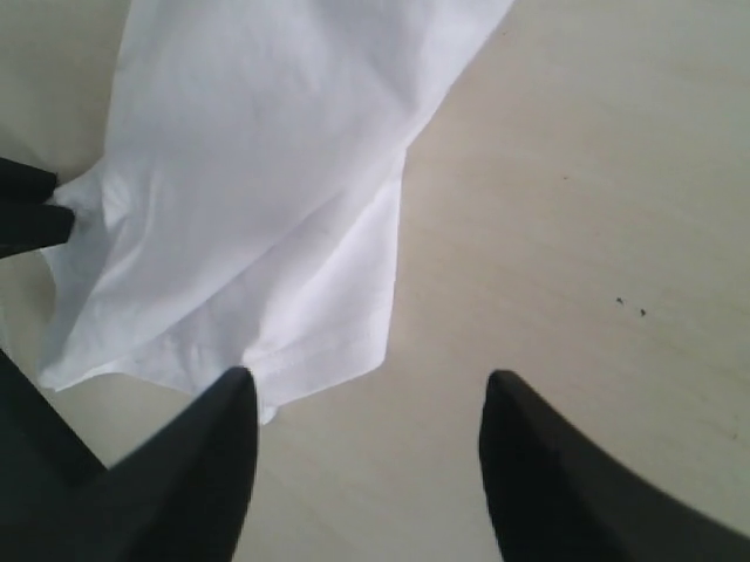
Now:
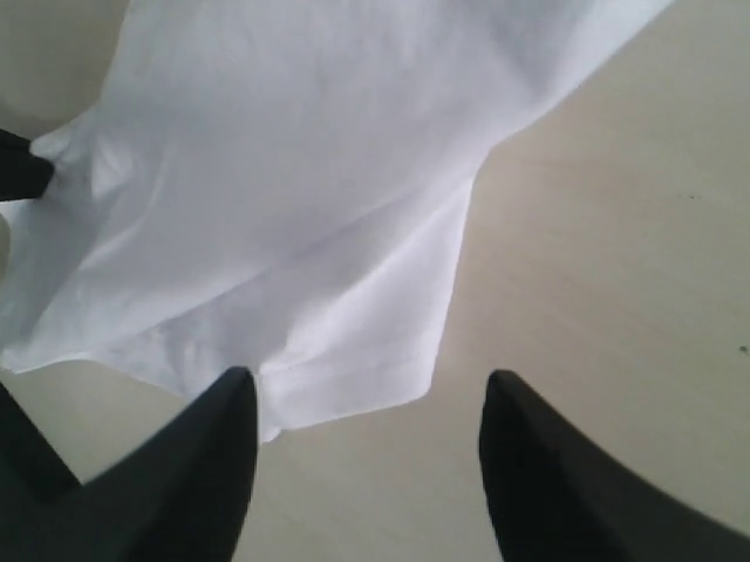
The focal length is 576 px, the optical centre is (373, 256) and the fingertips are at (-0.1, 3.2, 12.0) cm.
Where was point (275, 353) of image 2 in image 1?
[253, 341]
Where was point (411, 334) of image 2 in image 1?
[363, 315]
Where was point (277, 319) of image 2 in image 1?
[253, 313]
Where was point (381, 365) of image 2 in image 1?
[341, 344]
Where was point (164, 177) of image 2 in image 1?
[156, 199]
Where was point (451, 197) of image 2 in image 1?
[377, 197]
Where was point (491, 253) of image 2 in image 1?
[422, 242]
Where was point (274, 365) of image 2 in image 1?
[255, 353]
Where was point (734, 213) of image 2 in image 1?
[603, 190]
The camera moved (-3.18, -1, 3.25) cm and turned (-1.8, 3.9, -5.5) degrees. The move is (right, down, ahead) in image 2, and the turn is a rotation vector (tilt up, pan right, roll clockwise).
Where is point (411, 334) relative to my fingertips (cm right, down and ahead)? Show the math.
Same point in image 1: (363, 315)
Lens distortion: small
Corrected for the turn = (363, 315) rotated by (1.8, -3.9, 5.5) degrees = (319, 294)
Disparity in x = 319 − 411 = -92 px
Pixels from centre = 319 − 373 = -54 px
Depth = (focal length × move right − pixels from centre × move ahead) ÷ disparity = (576 × (-3.18) − (-54) × 3.25) ÷ (-92) = (-1831.68 − (-175.5)) ÷ (-92) = -1656.18 ÷ (-92) = 18.0 cm
Right of the camera = (x − centre x) × depth ÷ focal length = (411 − 373) × 18.0 ÷ 576 = 1.2 cm
Down from the camera = (y − centre y) × depth ÷ focal length = (334 − 256) × 18.0 ÷ 576 = 2.4 cm
From the fingertips = (right, down, depth) − fingertips = (1.2, 2.4, 18.0) − (-0.1, 3.2, 12.0) = (1.3, -0.8, 6.0) cm
If I closed now, would that point be between the fingertips? no
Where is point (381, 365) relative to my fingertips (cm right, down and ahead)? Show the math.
Same point in image 1: (341, 344)
Lens distortion: small
Corrected for the turn = (341, 344) rotated by (1.8, -3.9, 5.5) degrees = (294, 321)
Disparity in x = 294 − 381 = -87 px
Pixels from centre = 294 − 373 = -79 px
Depth = (focal length × move right − pixels from centre × move ahead) ÷ disparity = (576 × (-3.18) − (-79) × 3.25) ÷ (-87) = (-1831.68 − (-256.75)) ÷ (-87) = -1574.93 ÷ (-87) = 18.1 cm
Right of the camera = (x − centre x) × depth ÷ focal length = (381 − 373) × 18.1 ÷ 576 = 0.3 cm
Down from the camera = (y − centre y) × depth ÷ focal length = (365 − 256) × 18.1 ÷ 576 = 3.4 cm
From the fingertips = (right, down, depth) − fingertips = (0.3, 3.4, 18.1) − (-0.1, 3.2, 12.0) = (0.4, 0.2, 6.1) cm
If I closed now, would that point be between the fingertips? no
